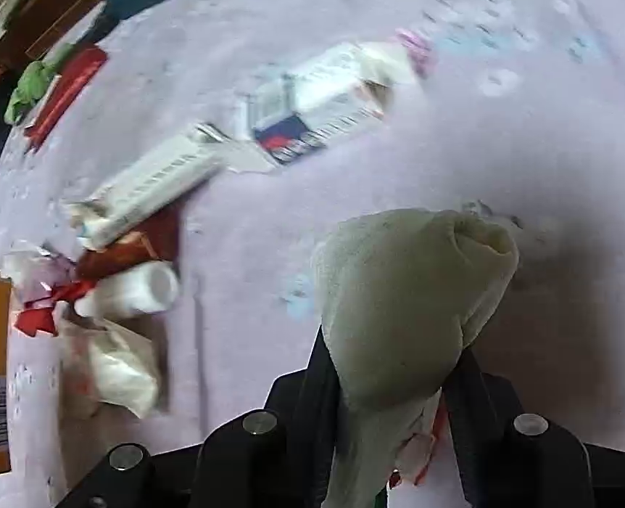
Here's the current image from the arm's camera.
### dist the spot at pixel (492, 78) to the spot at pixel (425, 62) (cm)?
4.4

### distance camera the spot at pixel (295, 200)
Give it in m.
0.244

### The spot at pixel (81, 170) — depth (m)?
0.417

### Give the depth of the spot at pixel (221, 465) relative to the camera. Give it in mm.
71

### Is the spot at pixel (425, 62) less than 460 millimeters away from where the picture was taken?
yes

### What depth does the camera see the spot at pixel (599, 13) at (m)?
0.181

